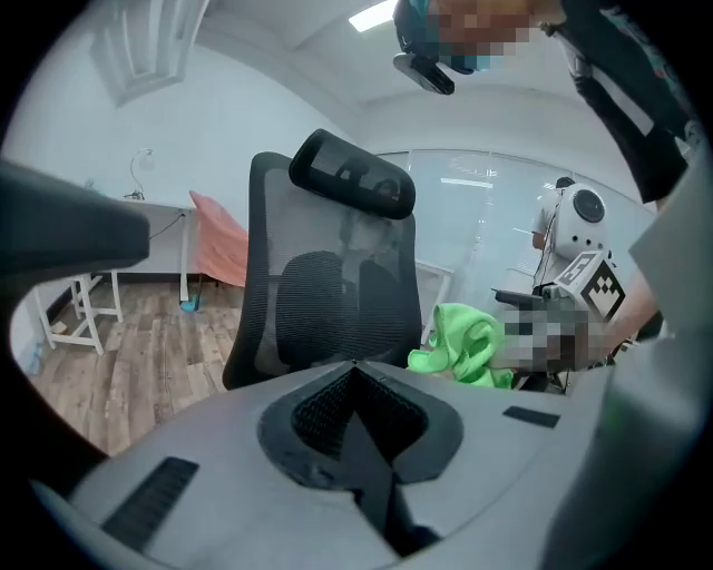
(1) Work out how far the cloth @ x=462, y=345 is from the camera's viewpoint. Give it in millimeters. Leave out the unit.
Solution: 172
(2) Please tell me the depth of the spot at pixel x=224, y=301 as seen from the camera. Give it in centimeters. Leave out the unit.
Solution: 133.6
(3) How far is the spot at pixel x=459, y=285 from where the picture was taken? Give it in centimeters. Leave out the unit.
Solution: 189.4
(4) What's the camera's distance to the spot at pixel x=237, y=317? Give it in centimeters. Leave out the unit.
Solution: 114.9
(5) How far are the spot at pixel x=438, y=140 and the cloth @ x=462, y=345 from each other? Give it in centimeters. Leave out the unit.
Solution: 297.3
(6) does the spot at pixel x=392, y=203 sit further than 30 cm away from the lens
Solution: Yes.
